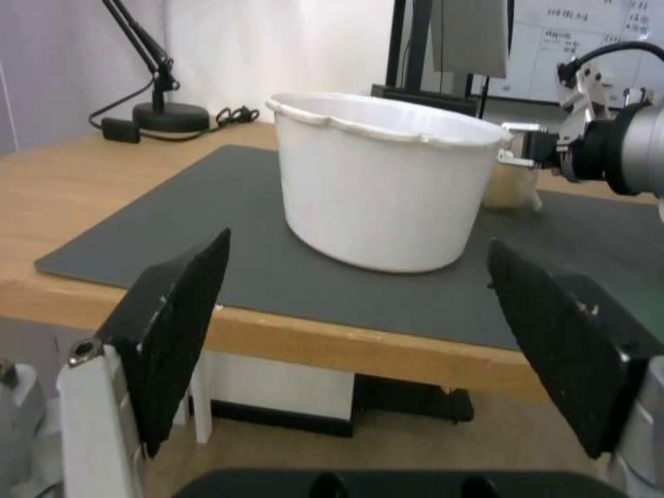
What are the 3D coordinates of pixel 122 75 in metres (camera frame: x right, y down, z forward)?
(-0.504, -0.319, 0.803)

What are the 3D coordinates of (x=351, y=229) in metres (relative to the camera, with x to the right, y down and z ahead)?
(0.017, -0.013, 0.284)

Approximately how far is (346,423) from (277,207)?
35.32 inches

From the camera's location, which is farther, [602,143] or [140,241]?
[602,143]

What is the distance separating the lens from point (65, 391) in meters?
0.068

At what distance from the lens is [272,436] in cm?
113.5

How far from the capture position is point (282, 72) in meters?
0.819

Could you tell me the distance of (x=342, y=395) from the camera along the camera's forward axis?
112.4cm

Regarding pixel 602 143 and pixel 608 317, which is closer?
pixel 608 317

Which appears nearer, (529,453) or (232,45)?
(232,45)

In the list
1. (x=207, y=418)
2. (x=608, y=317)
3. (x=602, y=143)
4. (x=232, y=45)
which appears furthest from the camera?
(x=207, y=418)

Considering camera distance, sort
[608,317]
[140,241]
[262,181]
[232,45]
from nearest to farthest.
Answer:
[608,317], [140,241], [262,181], [232,45]

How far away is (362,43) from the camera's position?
0.792 meters

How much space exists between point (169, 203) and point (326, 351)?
9.33 inches

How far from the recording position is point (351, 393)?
1.124 metres

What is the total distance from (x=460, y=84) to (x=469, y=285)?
2730 mm

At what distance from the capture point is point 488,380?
24.7 cm

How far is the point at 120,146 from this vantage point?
0.546m

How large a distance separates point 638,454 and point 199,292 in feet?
0.380

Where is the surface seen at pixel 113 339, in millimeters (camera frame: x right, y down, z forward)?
(-52, 16, 79)

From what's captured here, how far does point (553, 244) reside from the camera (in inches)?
15.42

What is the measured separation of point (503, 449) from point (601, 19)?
2.687 metres

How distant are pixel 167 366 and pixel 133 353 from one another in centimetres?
1.3
